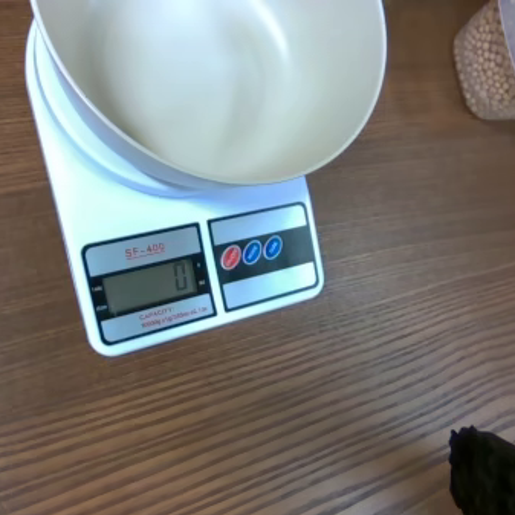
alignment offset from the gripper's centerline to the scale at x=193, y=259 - left by 2cm / down by 4cm
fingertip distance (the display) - 19cm
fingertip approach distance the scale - 19cm
